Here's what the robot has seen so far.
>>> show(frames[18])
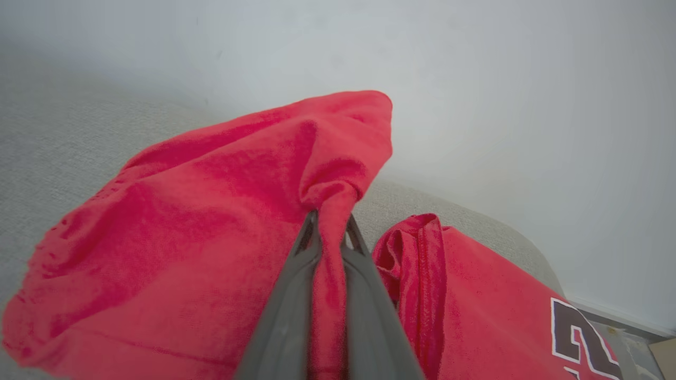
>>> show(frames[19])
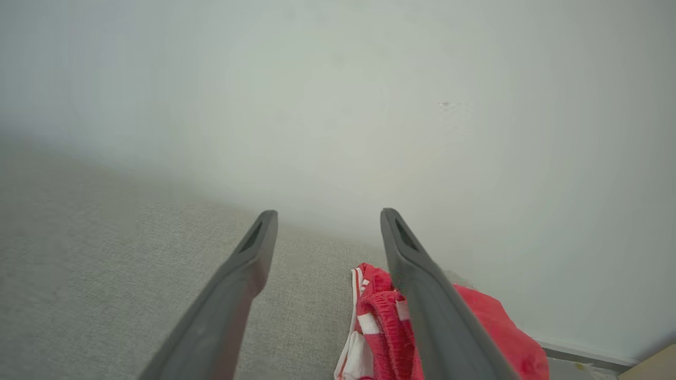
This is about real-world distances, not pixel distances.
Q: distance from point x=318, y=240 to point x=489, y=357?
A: Roughly 0.309 meters.
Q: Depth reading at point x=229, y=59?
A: Roughly 0.403 meters.
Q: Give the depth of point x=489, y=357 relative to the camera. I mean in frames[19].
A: Roughly 0.055 meters.
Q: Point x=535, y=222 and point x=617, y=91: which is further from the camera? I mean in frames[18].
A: Point x=535, y=222.
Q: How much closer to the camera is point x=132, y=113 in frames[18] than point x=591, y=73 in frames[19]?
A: 0.111 meters.
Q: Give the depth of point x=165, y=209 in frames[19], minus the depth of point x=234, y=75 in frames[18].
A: -0.080 meters.
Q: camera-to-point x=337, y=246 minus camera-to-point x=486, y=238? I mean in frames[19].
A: Roughly -0.168 meters.
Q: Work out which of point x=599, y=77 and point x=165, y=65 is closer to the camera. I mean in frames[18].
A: Point x=599, y=77.
